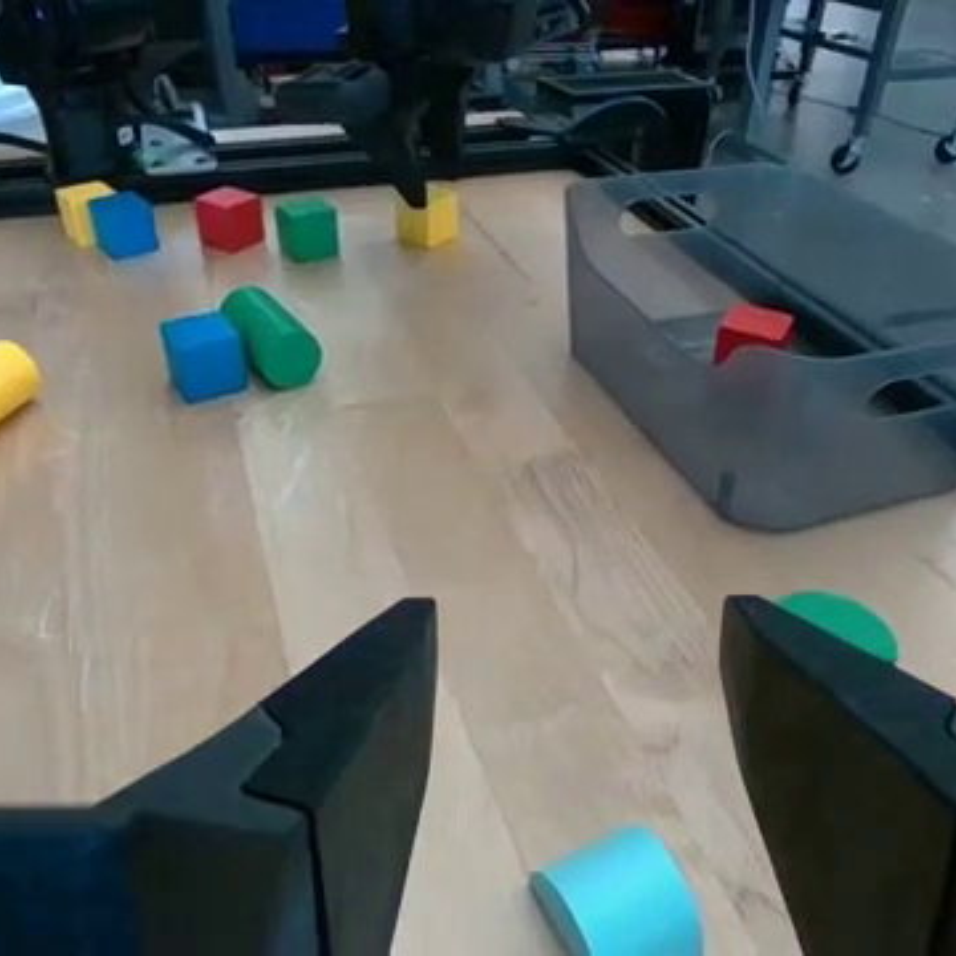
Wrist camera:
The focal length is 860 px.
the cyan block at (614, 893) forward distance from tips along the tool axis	6.0cm
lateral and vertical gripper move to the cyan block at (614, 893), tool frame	1.7cm to the right; 10.7cm down
